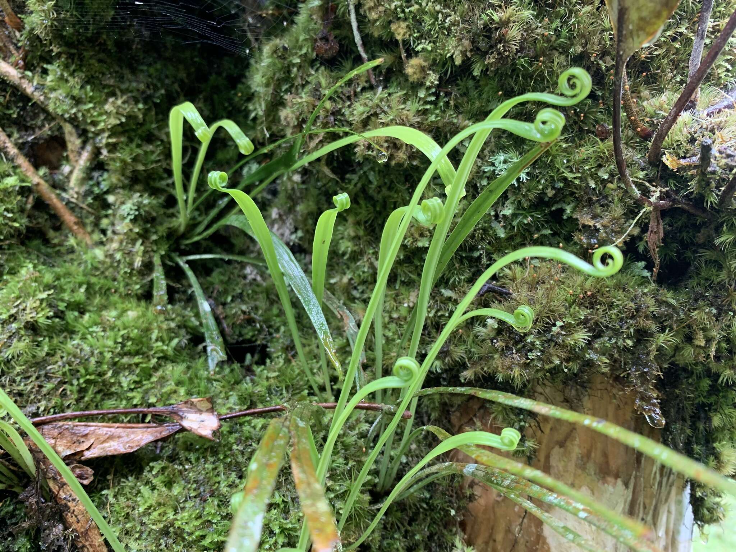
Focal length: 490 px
Give your best guess for how wide the dead brown leaf located at column 101, row 438 is. Roughly 0.7 inches.
How far off is the fallen stick located at column 222, row 417 from whoever took this picture? Depth: 10.4 inches.
The fallen stick located at column 222, row 417: how long? around 7.6 inches
